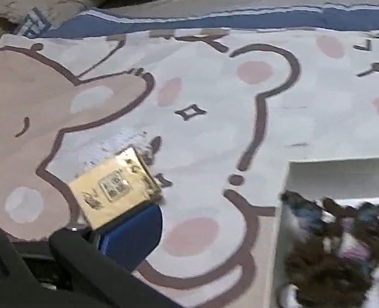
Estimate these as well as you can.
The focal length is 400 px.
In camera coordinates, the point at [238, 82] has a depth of 47.2 cm.
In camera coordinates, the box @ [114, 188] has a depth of 36.8 cm.
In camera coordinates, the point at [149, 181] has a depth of 37.4 cm.
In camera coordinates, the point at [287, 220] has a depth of 28.7 cm.
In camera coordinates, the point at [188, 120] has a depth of 45.1 cm.
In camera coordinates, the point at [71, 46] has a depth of 61.4 cm.
